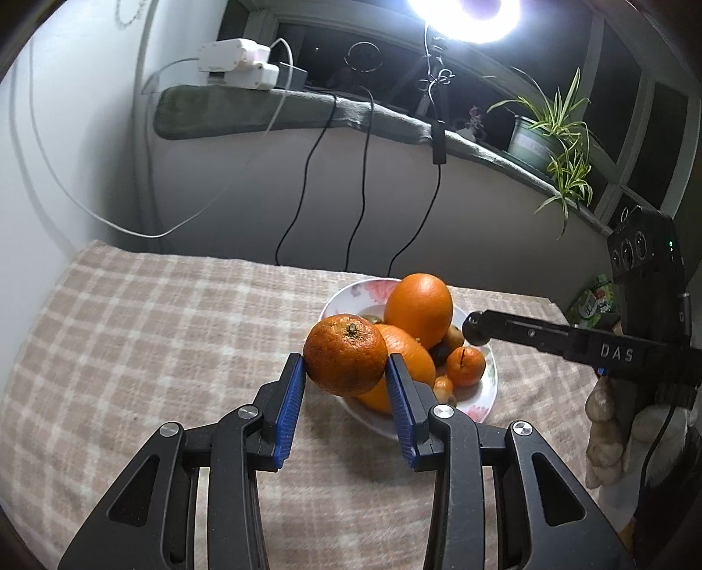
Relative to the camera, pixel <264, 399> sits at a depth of 9cm.
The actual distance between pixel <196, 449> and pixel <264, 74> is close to 39cm.
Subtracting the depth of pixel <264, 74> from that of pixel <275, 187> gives 13cm.
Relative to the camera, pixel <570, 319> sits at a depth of 67cm.
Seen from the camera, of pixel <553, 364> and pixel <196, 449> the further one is pixel <553, 364>.
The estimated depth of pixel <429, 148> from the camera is 36cm.
